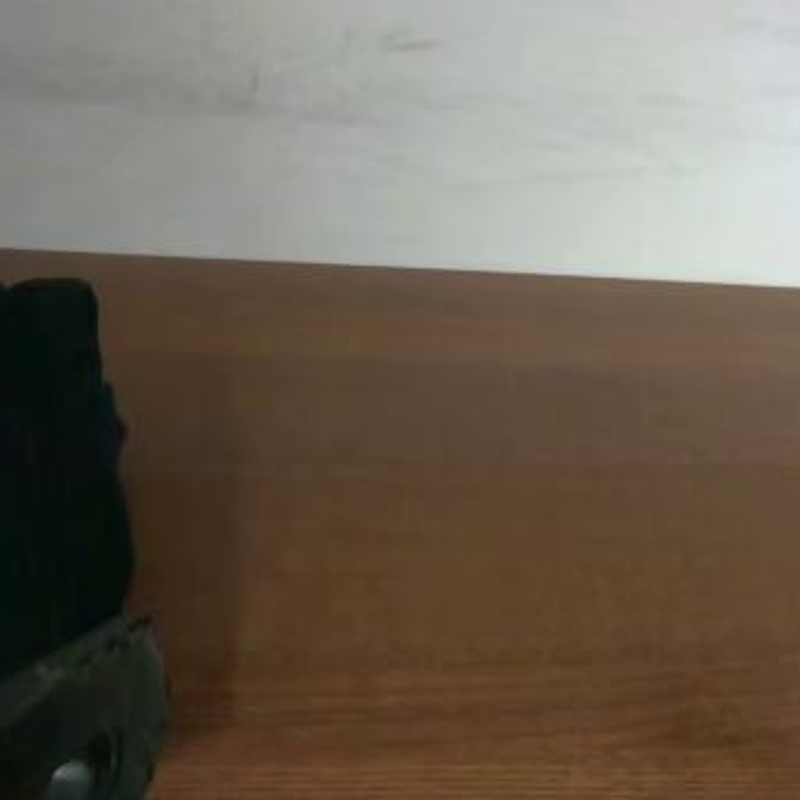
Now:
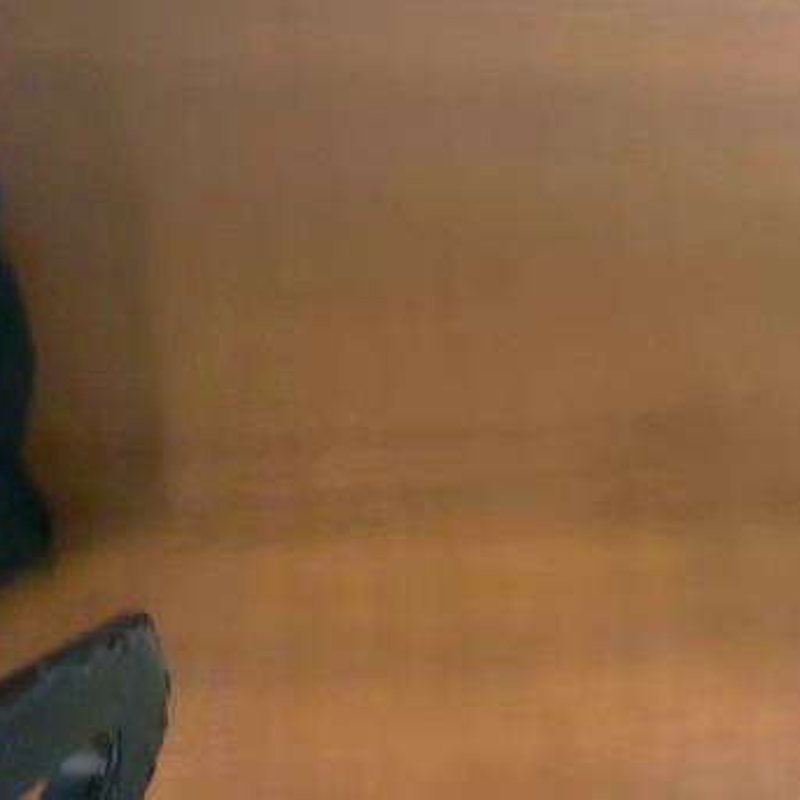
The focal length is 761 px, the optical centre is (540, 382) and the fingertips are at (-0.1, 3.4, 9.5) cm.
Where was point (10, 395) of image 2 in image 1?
[112, 592]
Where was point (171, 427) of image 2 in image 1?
[244, 646]
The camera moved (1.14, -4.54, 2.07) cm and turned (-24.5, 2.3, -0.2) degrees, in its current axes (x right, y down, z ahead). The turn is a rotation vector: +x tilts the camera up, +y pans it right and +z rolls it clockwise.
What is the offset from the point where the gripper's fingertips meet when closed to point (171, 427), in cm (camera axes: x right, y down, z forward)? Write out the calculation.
Match in image 1: (244, 646)
Lens distortion: small
Without the rotation = (244, 646) rotated by (24.5, -2.3, 0.2) degrees = (224, 311)
Shift in y = 311 - 427 = -116 px
Pixels from centre = 311 - 382 = -71 px
Depth = (focal length * move down - pixels from centre * move ahead) / shift = (761 * (-4.54) - (-71) * 2.07) / (-116) = (-3454.94 - (-146.97)) / (-116) = -3307.97 / (-116) = 28.5 cm
Right of the camera = (x - centre x) * depth / focal length = (171 - 540) * 28.5 / 761 = -13.8 cm
Down from the camera = (y - centre y) * depth / focal length = (427 - 382) * 28.5 / 761 = 1.7 cm
Offset = (right, down, depth) - fingertips = (-13.8, 1.7, 28.5) - (-0.1, 3.4, 9.5) = (-13.7, -1.7, 19.0) cm
Between the fingers? no
